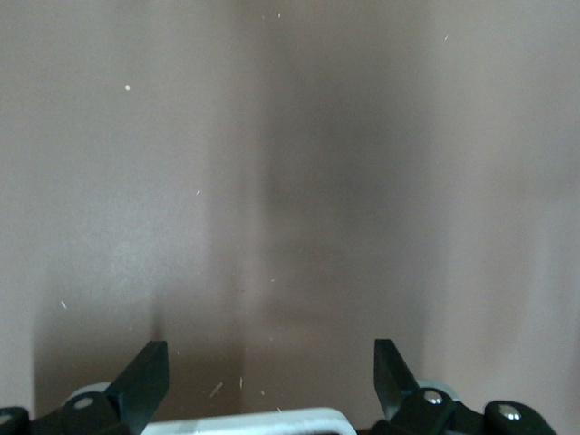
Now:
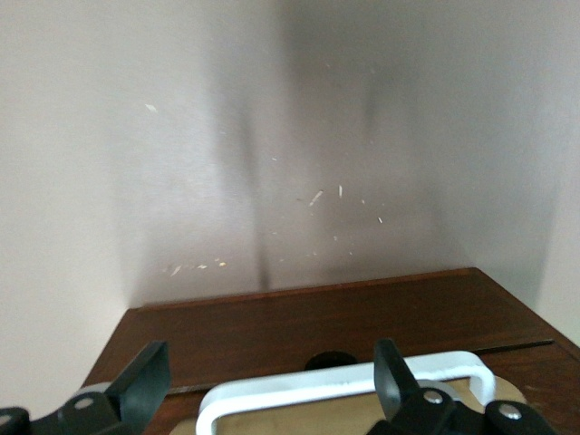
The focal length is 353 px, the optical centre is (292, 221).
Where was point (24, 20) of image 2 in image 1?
out of view
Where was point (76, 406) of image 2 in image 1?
on the gripper
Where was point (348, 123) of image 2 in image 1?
[250, 323]
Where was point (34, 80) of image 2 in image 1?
out of view
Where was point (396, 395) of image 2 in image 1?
on the gripper
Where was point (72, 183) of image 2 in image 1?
out of view
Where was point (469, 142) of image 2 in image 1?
[359, 341]
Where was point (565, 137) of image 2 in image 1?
[440, 337]
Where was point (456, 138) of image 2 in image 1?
[347, 337]
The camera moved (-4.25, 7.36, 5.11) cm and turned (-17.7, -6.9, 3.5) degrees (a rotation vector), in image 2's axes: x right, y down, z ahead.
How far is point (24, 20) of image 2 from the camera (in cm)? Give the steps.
In image 1: out of view, so can't triangulate
Depth by eye ~ 24.4 cm
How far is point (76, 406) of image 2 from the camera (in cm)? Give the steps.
In image 1: it moves with the camera, so can't triangulate
Depth by eye ~ 10.3 cm
